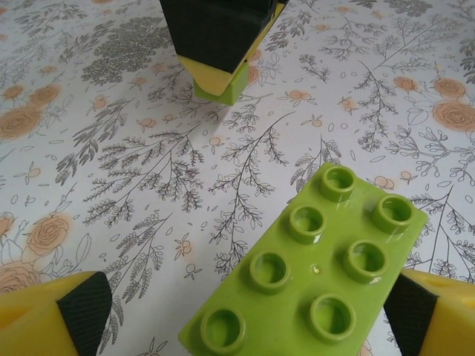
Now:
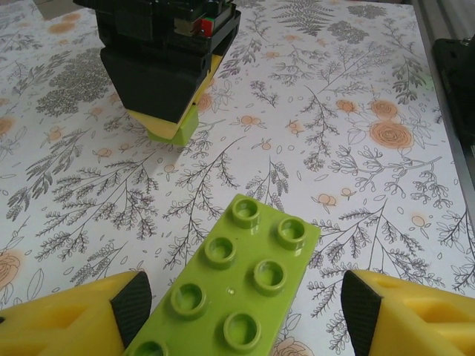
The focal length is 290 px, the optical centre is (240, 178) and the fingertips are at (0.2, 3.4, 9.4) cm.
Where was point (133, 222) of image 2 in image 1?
[178, 194]
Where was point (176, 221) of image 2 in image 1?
[222, 195]
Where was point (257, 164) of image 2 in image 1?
[307, 141]
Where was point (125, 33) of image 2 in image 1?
out of view
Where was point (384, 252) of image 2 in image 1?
[450, 243]
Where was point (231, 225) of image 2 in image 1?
[317, 195]
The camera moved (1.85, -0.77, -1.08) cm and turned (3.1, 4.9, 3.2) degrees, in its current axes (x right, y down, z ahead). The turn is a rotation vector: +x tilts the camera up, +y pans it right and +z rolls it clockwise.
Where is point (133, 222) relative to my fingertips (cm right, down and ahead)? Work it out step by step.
Match in image 1: (178, 194)
Lens distortion: small
With the camera's turn undone = (178, 194) rotated by (-3.1, -4.9, -3.2) degrees = (153, 215)
Parallax in x = 153 - 133 = 20 px
Pixels from centre = 153 - 240 = -87 px
Depth = (focal length · move right - pixels from centre · move ahead) / parallax = (290 · 1.85 - (-87) · (-1.08)) / 20 = (536.5 - 93.96) / 20 = 442.54 / 20 = 22.1 cm
Right of the camera = (x - centre x) · depth / focal length = (133 - 240) · 22.1 / 290 = -8.2 cm
Down from the camera = (y - centre y) · depth / focal length = (222 - 178) · 22.1 / 290 = 3.4 cm
Offset = (right, down, depth) - fingertips = (-8.2, 3.4, 22.1) - (0.2, 3.4, 9.4) = (-8.4, 0.0, 12.7) cm
Would the fingertips close on that exact spot? no
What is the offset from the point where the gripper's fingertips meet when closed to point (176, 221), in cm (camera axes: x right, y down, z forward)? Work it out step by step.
Match in image 1: (222, 195)
Lens distortion: small
With the camera's turn undone = (222, 195) rotated by (-3.1, -4.9, -3.2) degrees = (198, 213)
Parallax in x = 198 - 176 = 22 px
Pixels from centre = 198 - 240 = -42 px
Depth = (focal length · move right - pixels from centre · move ahead) / parallax = (290 · 1.85 - (-42) · (-1.08)) / 22 = (536.5 - 45.36) / 22 = 491.14 / 22 = 22.3 cm
Right of the camera = (x - centre x) · depth / focal length = (176 - 240) · 22.3 / 290 = -4.9 cm
Down from the camera = (y - centre y) · depth / focal length = (221 - 178) · 22.3 / 290 = 3.3 cm
Offset = (right, down, depth) - fingertips = (-4.9, 3.3, 22.3) - (0.2, 3.4, 9.4) = (-5.1, -0.1, 12.9) cm
Would the fingertips close on that exact spot? no
